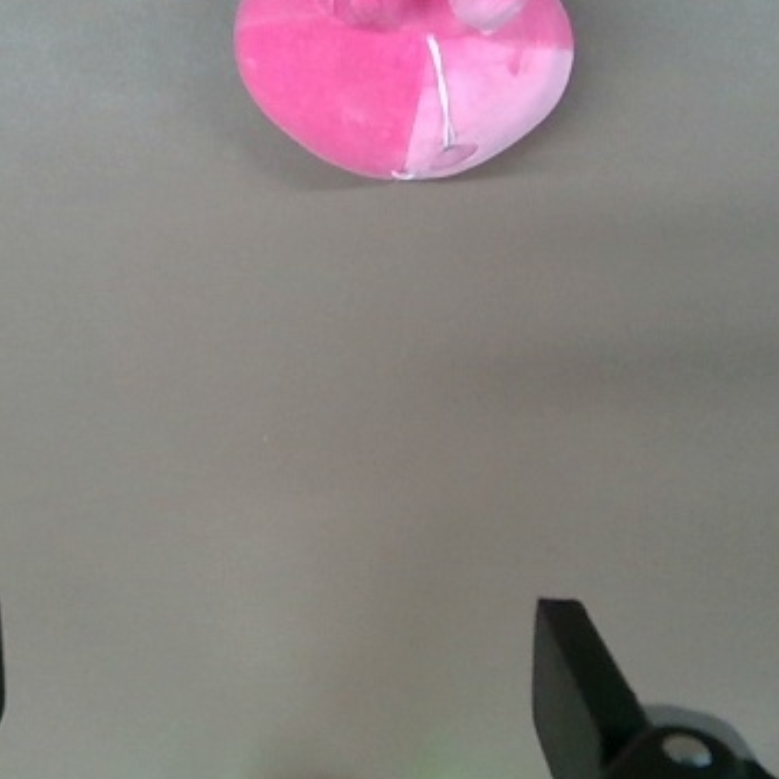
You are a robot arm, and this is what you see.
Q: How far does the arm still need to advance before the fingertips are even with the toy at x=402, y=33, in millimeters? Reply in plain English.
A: To be level with the toy at x=402, y=33, the gripper must still advance 303 mm.
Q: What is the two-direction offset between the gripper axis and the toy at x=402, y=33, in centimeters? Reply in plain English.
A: The alignment correction needed for the toy at x=402, y=33 in gripper coordinates is 4.9 cm to the right and 17.5 cm up.
